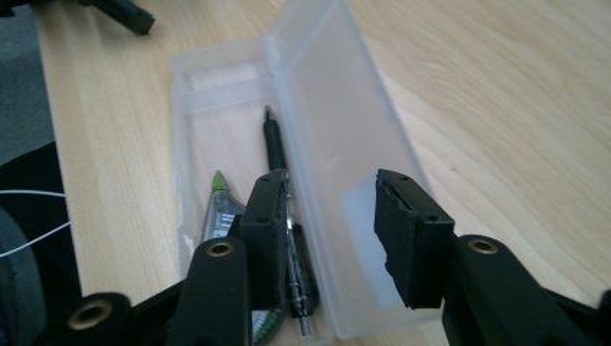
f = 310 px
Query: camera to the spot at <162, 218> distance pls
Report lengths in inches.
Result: Roughly 7.7 in
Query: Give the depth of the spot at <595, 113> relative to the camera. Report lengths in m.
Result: Roughly 0.217 m
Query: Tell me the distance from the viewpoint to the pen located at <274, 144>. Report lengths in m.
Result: Roughly 0.205 m
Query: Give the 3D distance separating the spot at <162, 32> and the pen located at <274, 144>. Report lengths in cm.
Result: Roughly 16.3 cm
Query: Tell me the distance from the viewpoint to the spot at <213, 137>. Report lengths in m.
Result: Roughly 0.221 m
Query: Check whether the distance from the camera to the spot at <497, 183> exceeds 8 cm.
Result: Yes
